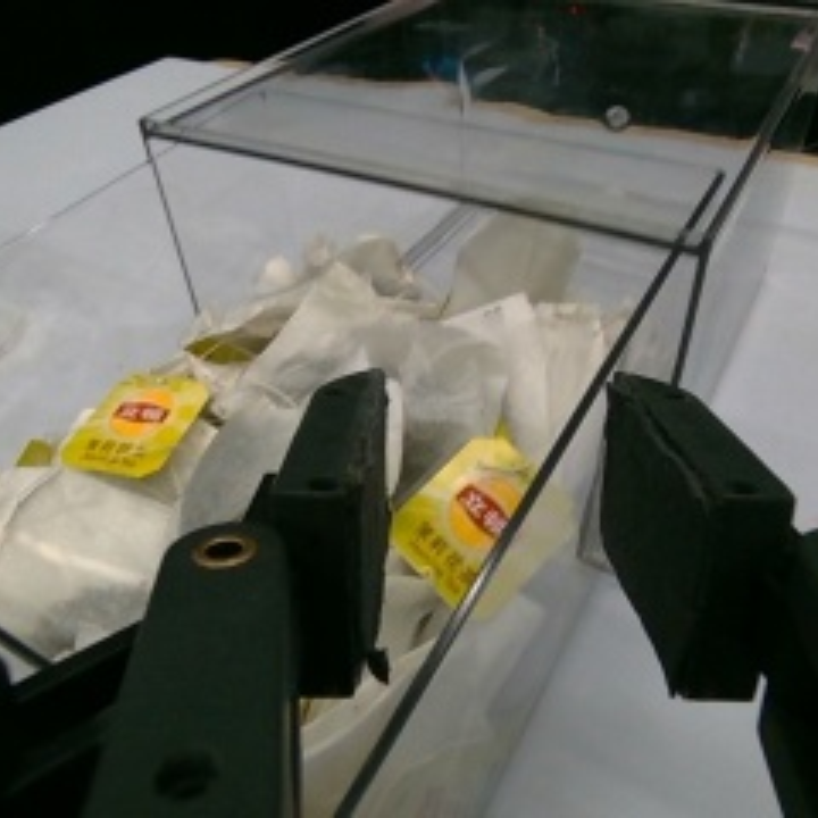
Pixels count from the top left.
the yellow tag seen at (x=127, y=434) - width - 3.1 cm
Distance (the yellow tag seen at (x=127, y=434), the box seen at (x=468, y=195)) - 9.7 cm
